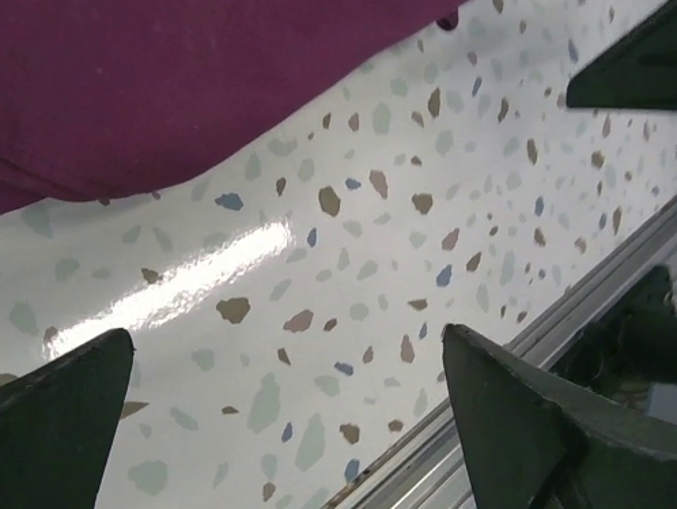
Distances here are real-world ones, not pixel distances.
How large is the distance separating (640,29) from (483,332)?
0.773 feet

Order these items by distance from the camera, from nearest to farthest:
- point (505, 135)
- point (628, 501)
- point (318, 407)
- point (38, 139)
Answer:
point (628, 501) < point (38, 139) < point (318, 407) < point (505, 135)

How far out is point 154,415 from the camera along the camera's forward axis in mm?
267

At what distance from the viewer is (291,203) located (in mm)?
304

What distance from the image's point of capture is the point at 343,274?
1.084ft

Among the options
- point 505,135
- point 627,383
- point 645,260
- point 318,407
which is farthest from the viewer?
point 645,260

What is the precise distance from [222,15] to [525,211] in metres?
0.283

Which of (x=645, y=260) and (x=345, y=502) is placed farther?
(x=645, y=260)

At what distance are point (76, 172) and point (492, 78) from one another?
30.1 cm

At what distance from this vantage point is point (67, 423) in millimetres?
106

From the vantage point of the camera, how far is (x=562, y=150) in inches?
17.99

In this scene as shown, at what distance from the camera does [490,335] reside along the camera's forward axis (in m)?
0.418

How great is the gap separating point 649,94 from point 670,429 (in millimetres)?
222

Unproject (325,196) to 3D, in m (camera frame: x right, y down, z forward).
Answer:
(-0.008, -0.035, 0.318)

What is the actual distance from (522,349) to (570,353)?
0.213 feet

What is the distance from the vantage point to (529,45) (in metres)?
0.422

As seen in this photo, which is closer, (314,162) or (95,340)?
(95,340)

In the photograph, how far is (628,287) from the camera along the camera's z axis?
53.0 cm

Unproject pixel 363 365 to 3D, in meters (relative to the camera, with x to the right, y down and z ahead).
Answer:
(0.016, 0.072, 0.345)

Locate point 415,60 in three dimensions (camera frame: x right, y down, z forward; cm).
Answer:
(5.1, -12.9, 35.2)

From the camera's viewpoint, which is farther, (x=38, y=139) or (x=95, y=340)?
(x=38, y=139)

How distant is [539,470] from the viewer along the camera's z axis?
9.1 centimetres

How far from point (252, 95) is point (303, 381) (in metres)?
0.167
